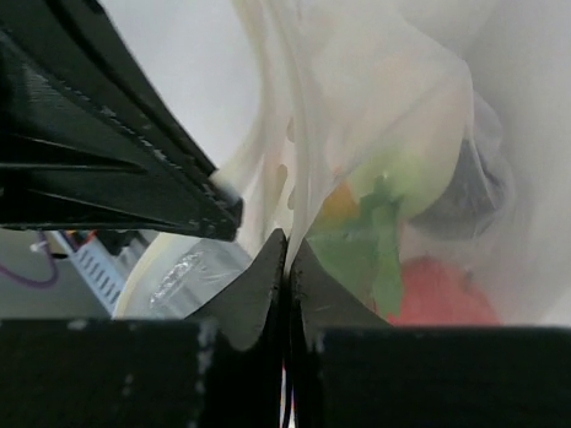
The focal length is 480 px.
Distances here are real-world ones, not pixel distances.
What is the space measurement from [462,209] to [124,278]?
1.120ft

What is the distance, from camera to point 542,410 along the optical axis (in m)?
0.03

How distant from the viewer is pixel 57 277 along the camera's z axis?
554 mm

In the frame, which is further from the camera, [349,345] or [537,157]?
[537,157]

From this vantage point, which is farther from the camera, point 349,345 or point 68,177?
point 68,177

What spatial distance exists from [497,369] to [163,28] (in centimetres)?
52.9

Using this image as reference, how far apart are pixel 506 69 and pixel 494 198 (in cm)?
9.7

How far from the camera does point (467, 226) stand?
1.079 feet

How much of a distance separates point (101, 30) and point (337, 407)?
141 millimetres

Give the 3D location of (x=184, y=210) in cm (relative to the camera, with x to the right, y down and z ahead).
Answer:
(-3.5, -0.1, 16.6)

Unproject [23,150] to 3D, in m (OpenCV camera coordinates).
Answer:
(-0.084, -0.020, 0.152)

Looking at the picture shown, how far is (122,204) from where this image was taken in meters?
0.17

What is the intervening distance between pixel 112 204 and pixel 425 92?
22.0 cm

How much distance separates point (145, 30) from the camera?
1.680 feet

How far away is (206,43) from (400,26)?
0.21 metres

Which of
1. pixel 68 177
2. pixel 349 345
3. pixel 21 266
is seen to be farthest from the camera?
pixel 21 266

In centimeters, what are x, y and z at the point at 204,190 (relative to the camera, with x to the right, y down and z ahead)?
(-2.7, -0.8, 16.3)

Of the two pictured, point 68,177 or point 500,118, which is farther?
point 500,118

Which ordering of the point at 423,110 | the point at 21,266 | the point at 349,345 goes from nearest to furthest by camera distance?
1. the point at 349,345
2. the point at 423,110
3. the point at 21,266

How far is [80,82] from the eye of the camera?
135 mm

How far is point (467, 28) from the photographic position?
35.6 cm

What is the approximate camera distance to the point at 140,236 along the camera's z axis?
19.49 inches

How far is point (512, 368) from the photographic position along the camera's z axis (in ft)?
0.11
